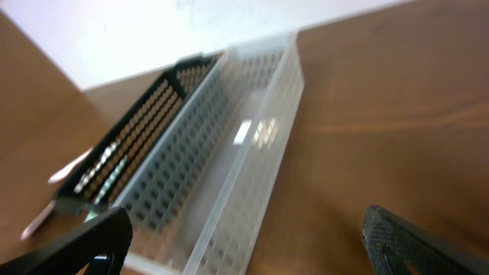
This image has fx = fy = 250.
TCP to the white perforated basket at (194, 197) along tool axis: 18 cm
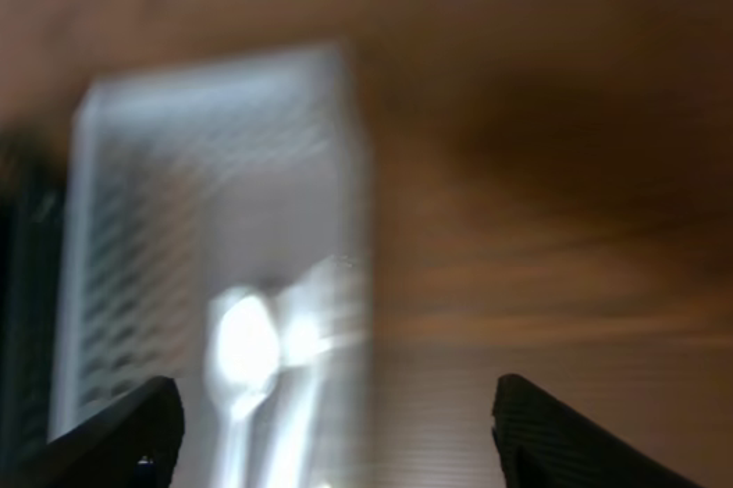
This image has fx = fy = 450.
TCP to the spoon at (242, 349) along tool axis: 15 cm
